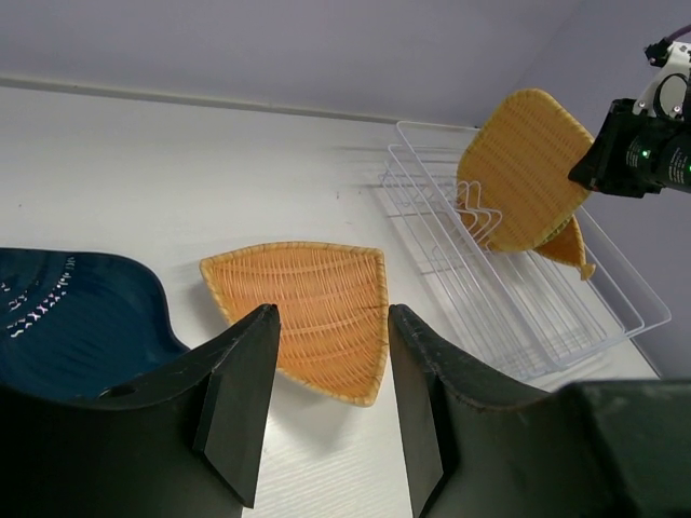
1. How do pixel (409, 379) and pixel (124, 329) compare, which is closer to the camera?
pixel (409, 379)
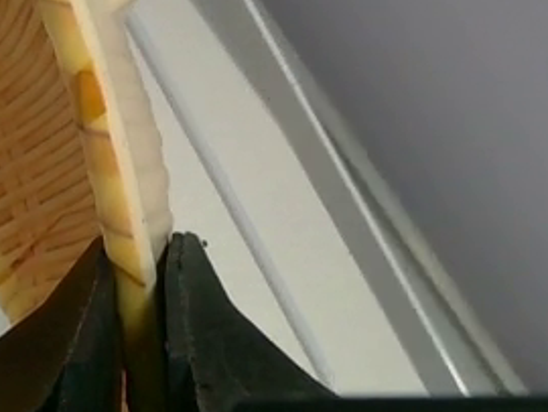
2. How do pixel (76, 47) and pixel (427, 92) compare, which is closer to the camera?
pixel (76, 47)
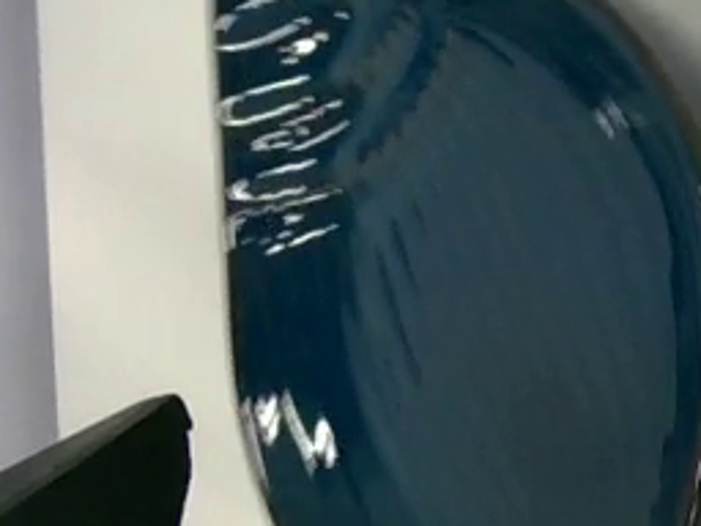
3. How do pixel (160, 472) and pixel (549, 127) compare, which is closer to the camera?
pixel (160, 472)
